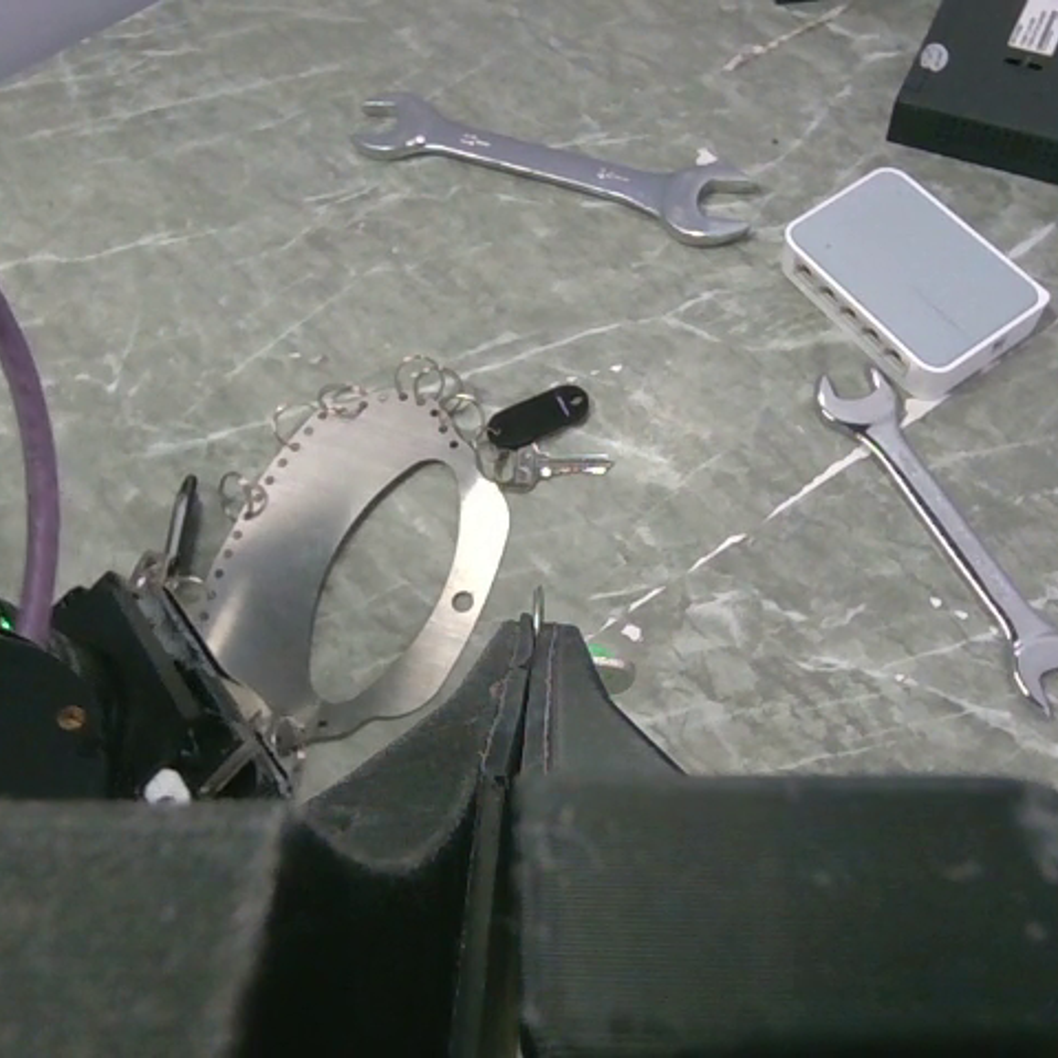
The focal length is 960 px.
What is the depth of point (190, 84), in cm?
55.8
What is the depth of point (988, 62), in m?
0.469
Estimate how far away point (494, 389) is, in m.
0.445
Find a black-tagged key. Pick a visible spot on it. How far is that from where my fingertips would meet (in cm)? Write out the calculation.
Where the fingertips would meet: at (542, 645), depth ≈ 14.9 cm
Black-tagged key: at (538, 417), depth ≈ 43.2 cm
Forward = object depth - fingertip depth = 43.2 - 14.9 = 28.3 cm
Right of the fingertips ≈ -1.2 cm
Down from the fingertips ≈ -6.7 cm
Straight-line distance = sqrt(forward^2 + right^2 + down^2) = sqrt(28.3^2 + (-1.2)^2 + (-6.7)^2) = 29.1 cm
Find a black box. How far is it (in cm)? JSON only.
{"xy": [1019, 76], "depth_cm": 46.4}
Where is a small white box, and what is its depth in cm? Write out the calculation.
Position in the image: (935, 303)
Edges: (829, 199), (995, 360)
Apparent size = sqrt((995 - 829)^2 + (360 - 199)^2) = 231 px
Real size ≈ 10.7 cm
Distance = focal length * real size / apparent size = 960 * 10.7 / 231 = 44.5 cm
